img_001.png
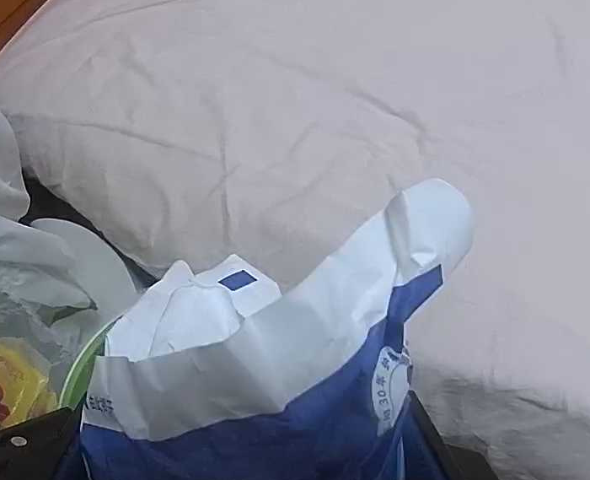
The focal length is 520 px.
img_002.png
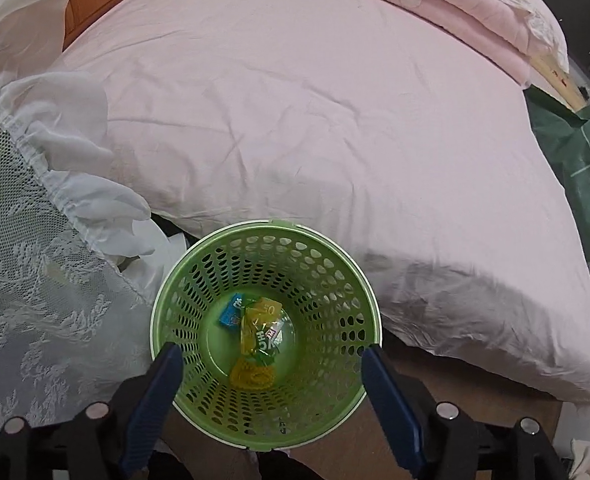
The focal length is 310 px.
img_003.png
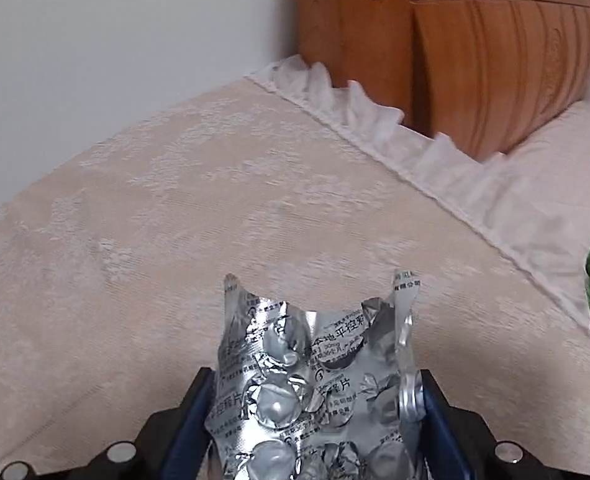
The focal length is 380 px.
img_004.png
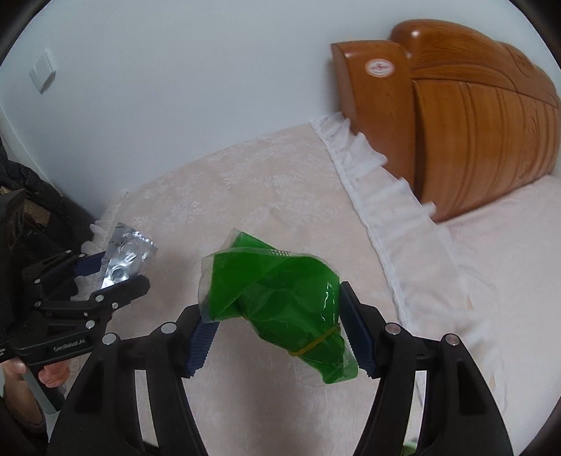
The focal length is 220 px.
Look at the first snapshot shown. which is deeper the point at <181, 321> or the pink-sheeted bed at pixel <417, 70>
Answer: the pink-sheeted bed at pixel <417, 70>
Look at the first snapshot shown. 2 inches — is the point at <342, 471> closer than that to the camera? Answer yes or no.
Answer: no
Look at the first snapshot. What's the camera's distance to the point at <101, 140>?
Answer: ~23.3 inches
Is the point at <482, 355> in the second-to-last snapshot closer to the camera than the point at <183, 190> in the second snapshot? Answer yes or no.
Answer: yes
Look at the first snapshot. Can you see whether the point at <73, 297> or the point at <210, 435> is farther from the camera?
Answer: the point at <73, 297>
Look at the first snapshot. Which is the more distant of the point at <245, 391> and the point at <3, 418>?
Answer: the point at <3, 418>
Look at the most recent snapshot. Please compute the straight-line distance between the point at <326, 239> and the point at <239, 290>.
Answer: ~8.3 inches
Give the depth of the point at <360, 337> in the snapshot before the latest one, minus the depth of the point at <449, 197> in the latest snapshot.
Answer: -13.0 inches
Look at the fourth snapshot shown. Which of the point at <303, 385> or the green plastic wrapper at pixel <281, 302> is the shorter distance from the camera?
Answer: the green plastic wrapper at pixel <281, 302>
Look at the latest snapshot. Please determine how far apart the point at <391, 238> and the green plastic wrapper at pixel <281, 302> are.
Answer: ~8.2 inches
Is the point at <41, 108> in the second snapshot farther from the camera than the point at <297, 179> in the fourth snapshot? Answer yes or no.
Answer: no
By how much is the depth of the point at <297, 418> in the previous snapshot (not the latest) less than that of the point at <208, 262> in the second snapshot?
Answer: 10.9 inches
